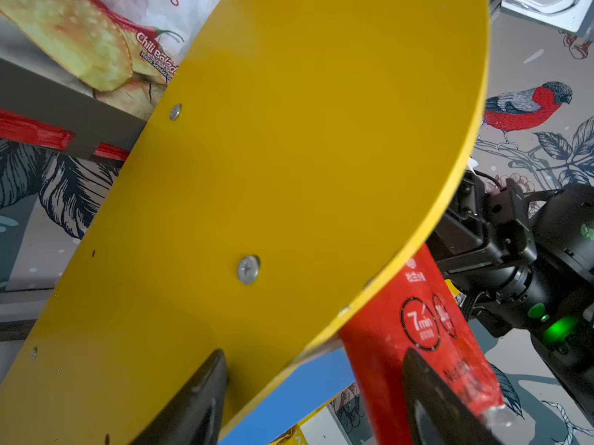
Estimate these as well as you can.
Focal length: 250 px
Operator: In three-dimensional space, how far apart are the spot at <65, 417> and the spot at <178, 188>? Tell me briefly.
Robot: Close to 16.7cm.
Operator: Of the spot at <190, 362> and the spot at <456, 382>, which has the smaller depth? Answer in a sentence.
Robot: The spot at <456, 382> is the nearer one.
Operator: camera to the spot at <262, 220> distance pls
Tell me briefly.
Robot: 9.7cm.
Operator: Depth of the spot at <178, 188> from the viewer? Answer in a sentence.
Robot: It's 14.2cm away.
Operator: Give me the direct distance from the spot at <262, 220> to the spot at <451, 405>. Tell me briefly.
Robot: Approximately 7.9cm.
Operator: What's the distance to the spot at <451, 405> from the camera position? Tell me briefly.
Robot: Roughly 6.5cm from the viewpoint.
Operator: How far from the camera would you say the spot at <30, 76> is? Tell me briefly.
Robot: About 15.3cm from the camera.
